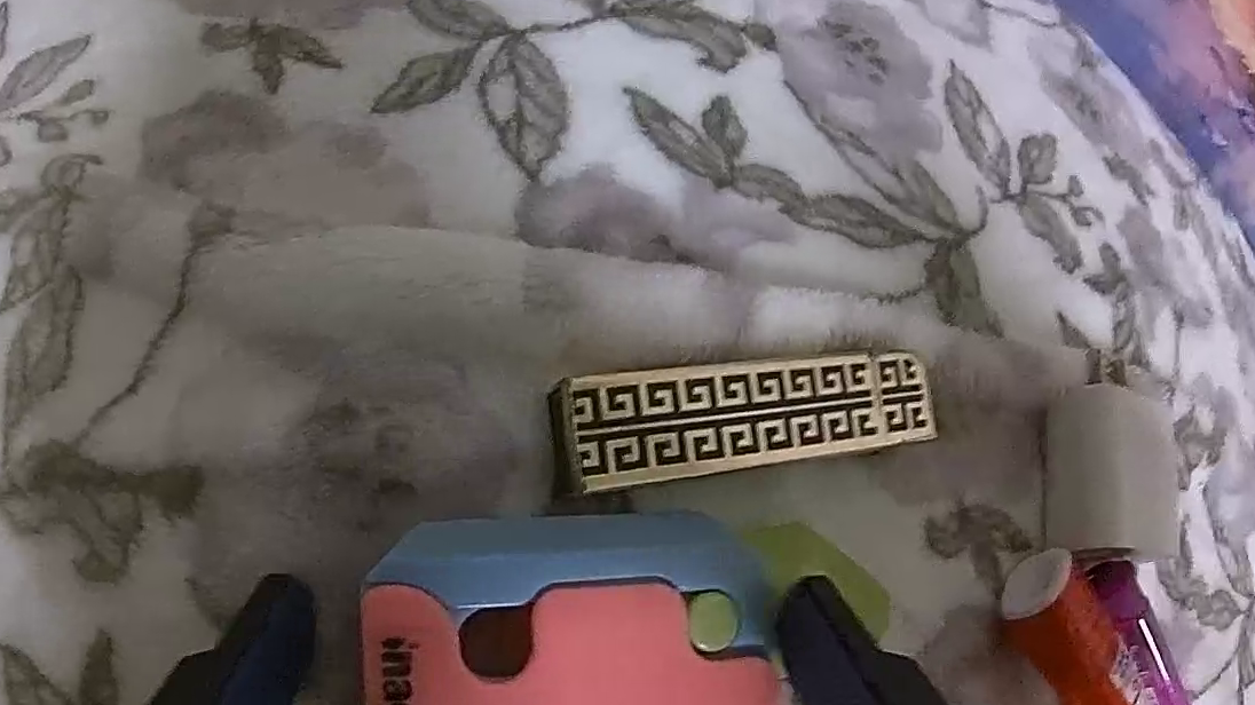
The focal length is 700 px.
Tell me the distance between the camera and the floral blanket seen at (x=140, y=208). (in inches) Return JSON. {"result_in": 4.9}
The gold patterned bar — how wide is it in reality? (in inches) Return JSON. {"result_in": 0.8}
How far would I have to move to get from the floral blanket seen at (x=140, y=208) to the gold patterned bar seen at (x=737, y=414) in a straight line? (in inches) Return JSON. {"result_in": 4.9}
